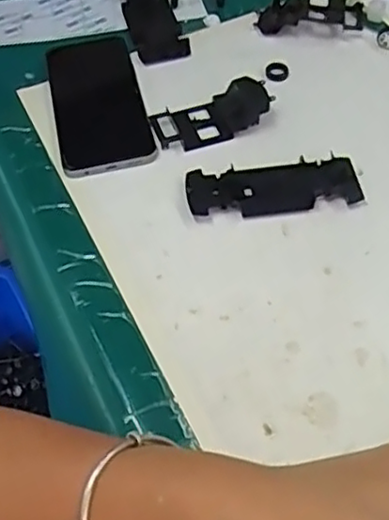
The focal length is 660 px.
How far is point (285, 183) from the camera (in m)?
0.483
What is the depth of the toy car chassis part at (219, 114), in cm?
53.4
